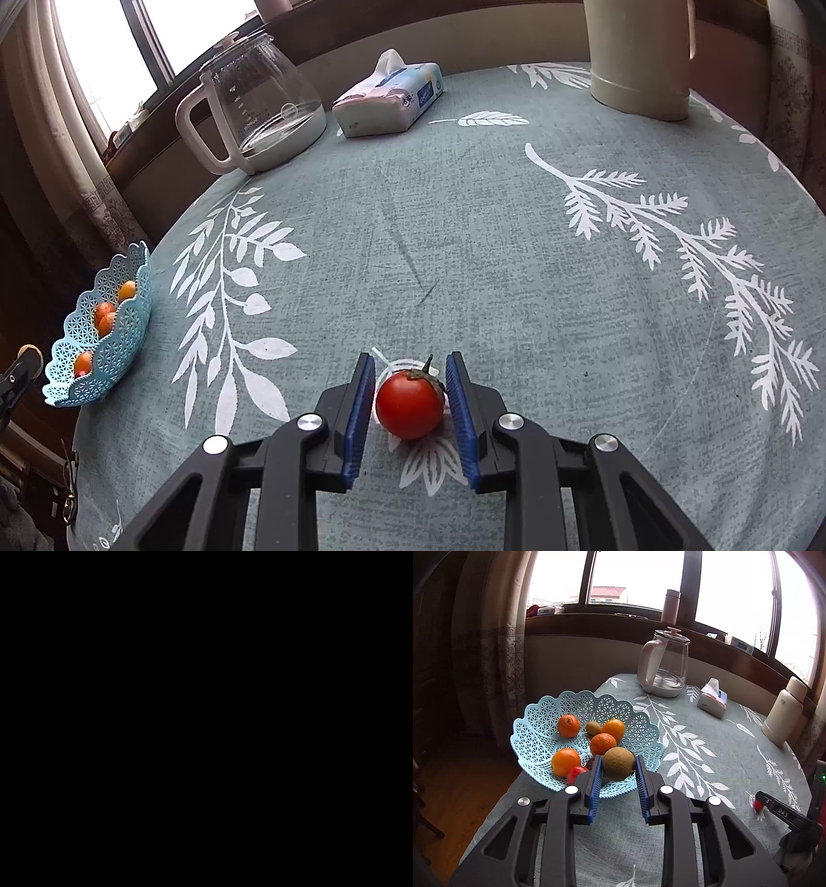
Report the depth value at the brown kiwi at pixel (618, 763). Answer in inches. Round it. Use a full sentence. The estimated depth of the brown kiwi at pixel (618, 763) from the camera is 4 inches.
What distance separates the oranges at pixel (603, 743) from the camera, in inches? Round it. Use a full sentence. The camera's distance to the oranges at pixel (603, 743) comes out to 9 inches.
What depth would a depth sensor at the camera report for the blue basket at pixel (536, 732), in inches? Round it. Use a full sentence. From the viewpoint of this photo, the blue basket at pixel (536, 732) is 9 inches away.
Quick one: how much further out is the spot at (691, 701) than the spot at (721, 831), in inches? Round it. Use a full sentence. Seen from the camera, the spot at (691, 701) lies further off than the spot at (721, 831) by about 17 inches.
